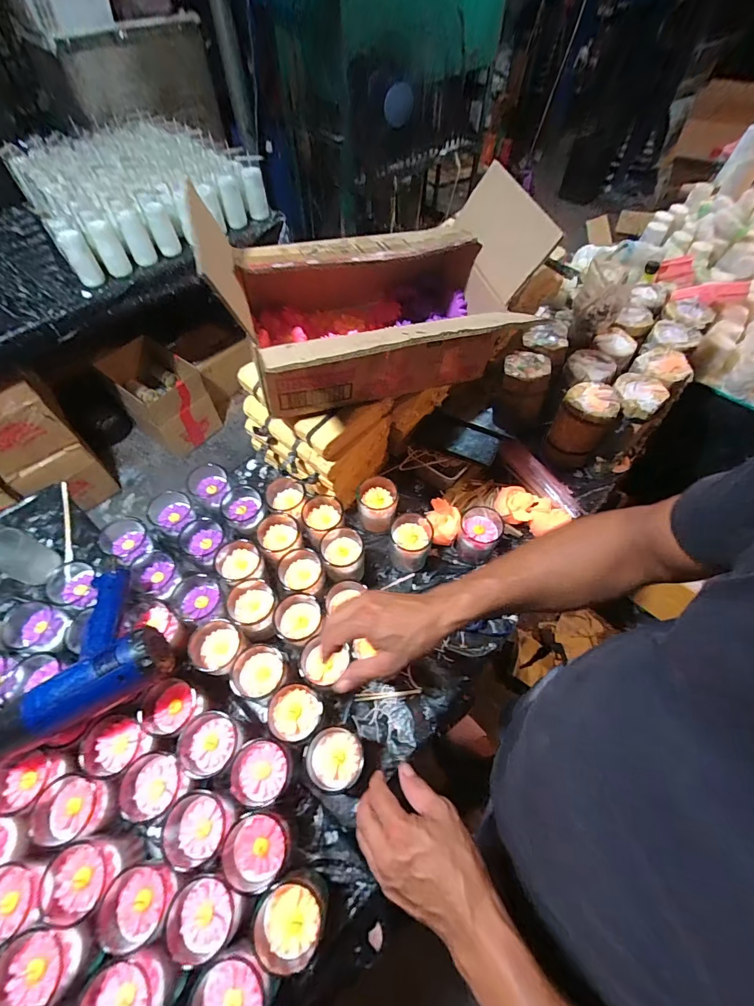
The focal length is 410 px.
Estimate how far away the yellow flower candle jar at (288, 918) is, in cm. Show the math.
Endpoints: (305, 872), (275, 976)
Physical size ~ 12.1 cm
Size in pixels = sqrt((305 - 275)**2 + (976 - 872)**2) = 108 px
Depth = focal length * physical size / size in pixels = 410 * 12.1 / 108 = 45.9 cm
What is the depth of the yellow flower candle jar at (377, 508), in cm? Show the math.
Endpoints: (377, 476), (377, 534)
Physical size ~ 10.7 cm
Size in pixels = 534 - 476 = 58 px
Depth = focal length * physical size / size in pixels = 410 * 10.7 / 58 = 75.6 cm
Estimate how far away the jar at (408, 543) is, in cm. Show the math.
Endpoints: (411, 513), (411, 572)
Physical size ~ 10.3 cm
Size in pixels = 572 - 513 = 59 px
Depth = focal length * physical size / size in pixels = 410 * 10.3 / 59 = 71.6 cm
